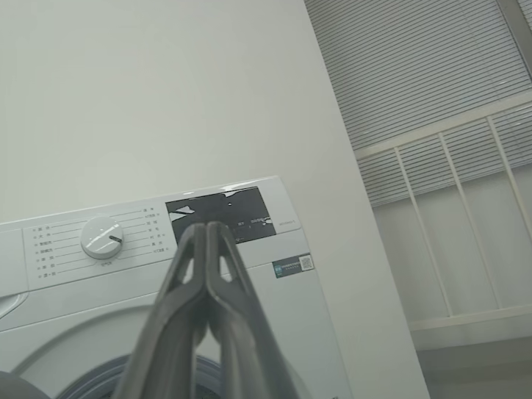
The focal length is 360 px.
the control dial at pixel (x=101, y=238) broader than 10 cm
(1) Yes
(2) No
2
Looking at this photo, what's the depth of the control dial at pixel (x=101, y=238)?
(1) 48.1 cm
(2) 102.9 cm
1
